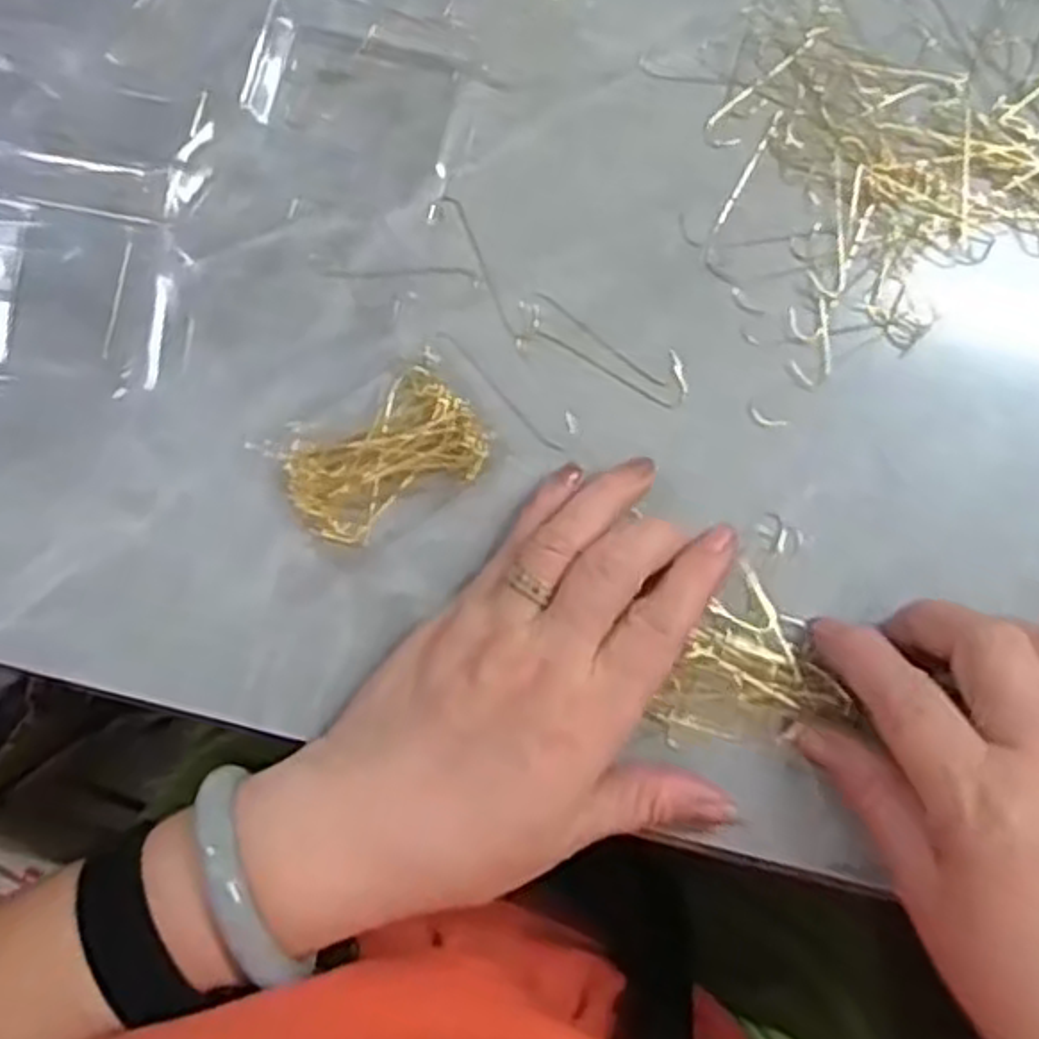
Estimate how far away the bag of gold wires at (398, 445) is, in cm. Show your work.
Opposite edges: (295, 516), (471, 405)
Real span ≈ 7.3 cm
Apparent span = sqrt((471 - 295)^2 + (516 - 405)^2) = 208 px
Focal length ≈ 1040 px
Depth = focal length * real span / apparent span = 1040 * 7.3 / 208 = 36.5 cm
